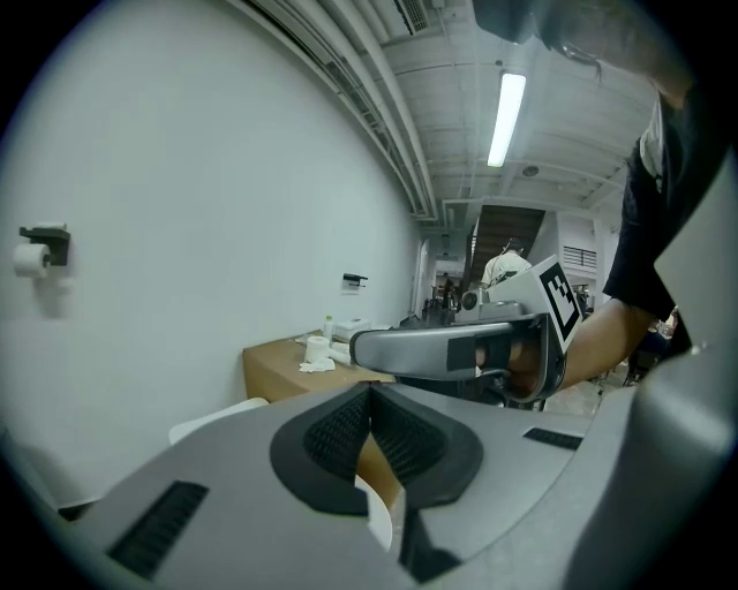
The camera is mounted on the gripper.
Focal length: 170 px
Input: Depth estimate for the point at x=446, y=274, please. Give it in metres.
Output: Looks like 4.415 metres.
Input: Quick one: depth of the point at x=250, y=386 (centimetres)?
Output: About 69.1 centimetres from the camera.
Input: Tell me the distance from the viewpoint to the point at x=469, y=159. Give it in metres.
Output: Roughly 1.770 metres from the viewpoint.
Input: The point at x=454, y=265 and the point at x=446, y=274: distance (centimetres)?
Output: They're about 34.5 centimetres apart.
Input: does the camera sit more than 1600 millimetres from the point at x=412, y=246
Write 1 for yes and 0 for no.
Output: 1
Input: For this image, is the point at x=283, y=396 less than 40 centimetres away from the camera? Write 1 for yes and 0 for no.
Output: 0
